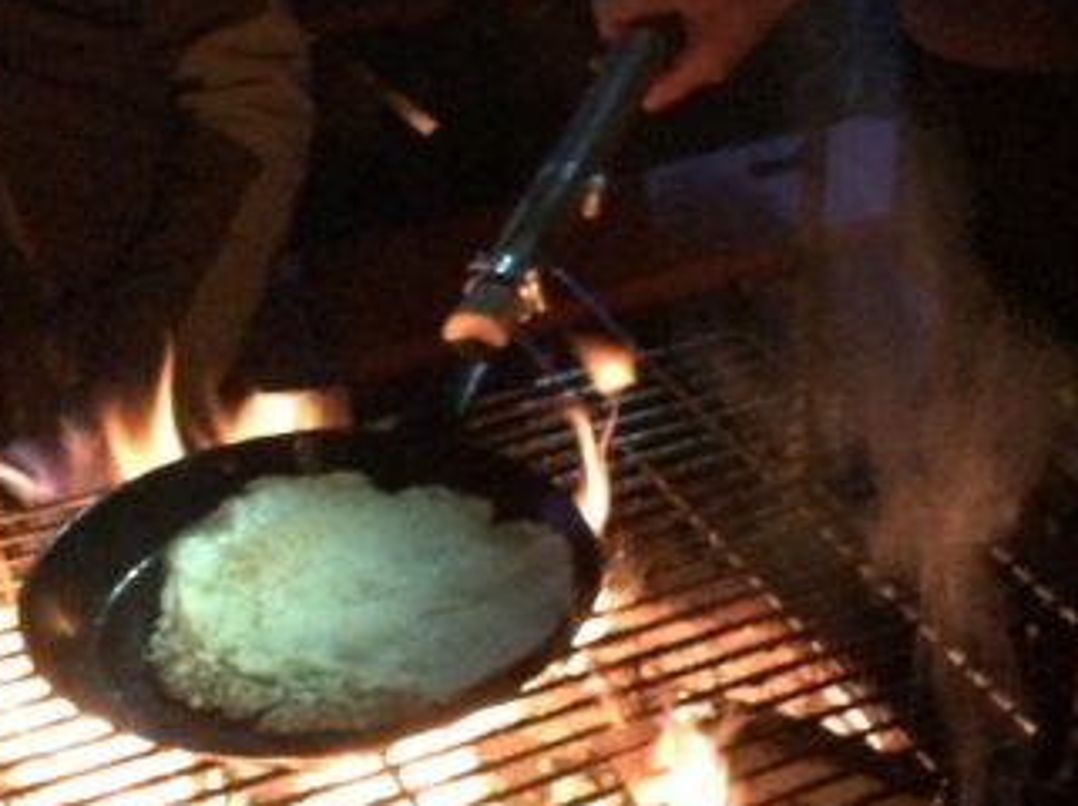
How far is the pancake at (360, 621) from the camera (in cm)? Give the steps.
Edge pixels: (155, 605), (578, 605)
Physical span ≈ 39.7 cm
Apparent span = 578 - 155 = 423 px
Focal length ≈ 1960 px
Depth = focal length · physical span / apparent span = 1960 · 39.7 / 423 = 184.0 cm
